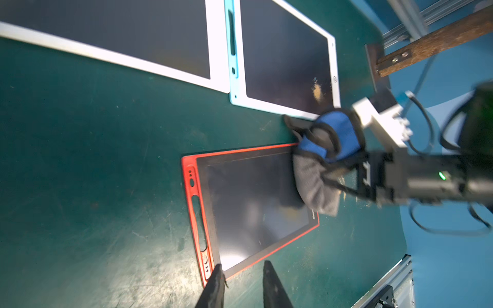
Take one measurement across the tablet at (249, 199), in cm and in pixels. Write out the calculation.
Actual span ≈ 14.1 cm
Edges: (239, 149), (262, 259)
Span in pixels = √((262 - 239)² + (259 - 149)²) = 112 px
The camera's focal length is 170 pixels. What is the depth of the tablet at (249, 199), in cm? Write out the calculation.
Depth = focal length · actual span / span in pixels = 170 · 14.1 / 112 = 21.4 cm
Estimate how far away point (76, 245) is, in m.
0.14
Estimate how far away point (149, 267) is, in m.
0.16
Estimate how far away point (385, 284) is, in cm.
44.2
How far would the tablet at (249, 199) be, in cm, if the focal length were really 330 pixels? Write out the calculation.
Depth = focal length · actual span / span in pixels = 330 · 14.1 / 112 = 41.5 cm
